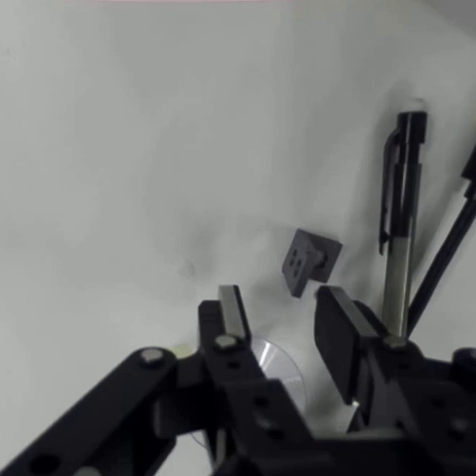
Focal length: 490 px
Operator: length the dark bracket located at column 314, row 251 please
In cm, please.
Robot: 2.2 centimetres
Operator: the dark bracket located at column 314, row 251, width
In cm, please.
Robot: 1.6 centimetres
